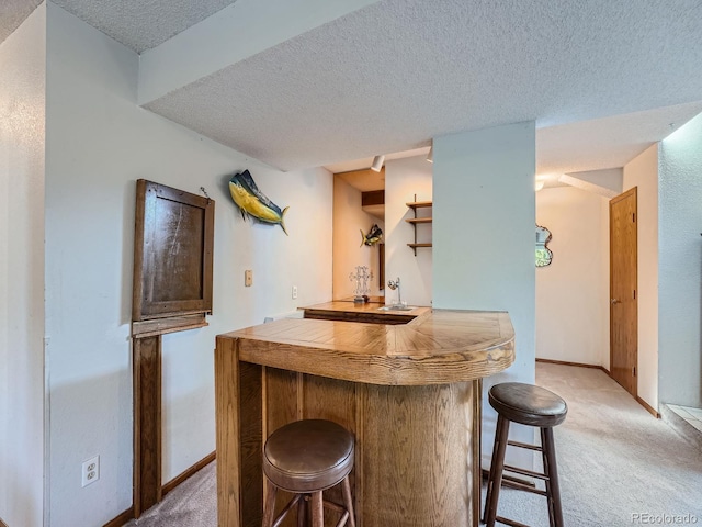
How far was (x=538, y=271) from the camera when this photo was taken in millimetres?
4254

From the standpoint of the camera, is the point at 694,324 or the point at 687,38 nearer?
the point at 687,38

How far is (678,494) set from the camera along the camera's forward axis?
70.2 inches

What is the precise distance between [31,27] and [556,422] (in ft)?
10.1

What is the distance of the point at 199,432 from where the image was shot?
205cm

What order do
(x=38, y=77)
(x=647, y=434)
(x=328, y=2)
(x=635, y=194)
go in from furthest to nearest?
(x=635, y=194) → (x=647, y=434) → (x=38, y=77) → (x=328, y=2)

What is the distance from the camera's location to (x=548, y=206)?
420 cm

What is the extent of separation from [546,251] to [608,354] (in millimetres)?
1476

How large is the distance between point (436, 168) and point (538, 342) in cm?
357

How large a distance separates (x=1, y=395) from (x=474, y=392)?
7.88 feet

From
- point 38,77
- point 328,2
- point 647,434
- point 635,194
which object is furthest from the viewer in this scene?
point 635,194

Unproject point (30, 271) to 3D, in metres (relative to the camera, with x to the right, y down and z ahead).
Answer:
(-1.50, 0.04, 1.40)

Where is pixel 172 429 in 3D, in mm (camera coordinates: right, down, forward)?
(-1115, 1039, 1867)

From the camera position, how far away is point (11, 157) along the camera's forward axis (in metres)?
1.51

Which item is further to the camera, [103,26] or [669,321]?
[669,321]

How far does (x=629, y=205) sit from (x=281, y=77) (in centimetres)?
381

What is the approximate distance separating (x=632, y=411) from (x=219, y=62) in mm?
4269

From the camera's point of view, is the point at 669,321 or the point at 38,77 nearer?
the point at 38,77

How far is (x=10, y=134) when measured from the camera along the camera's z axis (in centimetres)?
151

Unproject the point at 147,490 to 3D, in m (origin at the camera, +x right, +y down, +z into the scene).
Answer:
(-1.14, 1.27, 1.67)

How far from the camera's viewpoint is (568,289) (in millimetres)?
4113

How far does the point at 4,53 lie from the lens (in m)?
1.56

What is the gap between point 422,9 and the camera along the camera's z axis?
104cm
